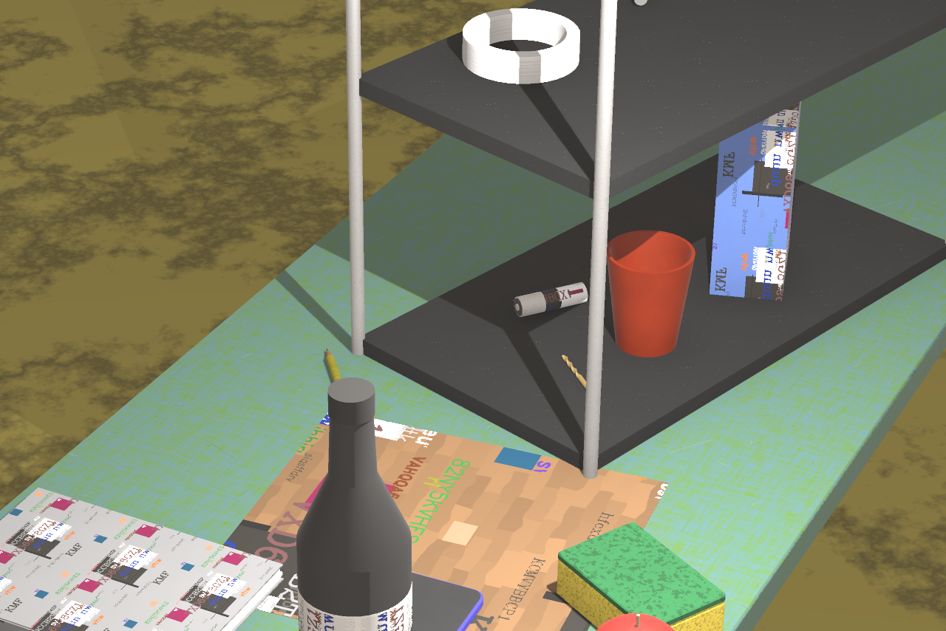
Find the depth of the box seen at (x=754, y=208). Use feet. Leave out the unit.
Answer:
7.3
Tell me by how much the battery seen at (x=550, y=299) is farther from the camera than the bottle seen at (x=353, y=530). Use feet. Leave out the unit.
Answer:
2.0
I'd like the distance from the camera to the surface at (x=514, y=52). Use feet. Leave out the unit.
Answer:
6.8
In the actual world, the bottle seen at (x=353, y=530) is how far from the battery seen at (x=550, y=299), in feet? Leave out the unit.
Answer:
2.1
camera to the surface at (x=853, y=121) distance pls
Use feet. Leave out the unit.
Answer:
8.6
If I'm looking through this camera, how far away is the surface at (x=568, y=598), in feet? Leave out the unit.
Answer:
6.2
distance from the surface at (x=358, y=58) to the box seen at (x=754, y=208), in feet? Leave out the unit.
Answer:
1.3
Given 7 feet, is the surface at (x=819, y=610) nearer the camera than that? (yes/no)
Answer:
no
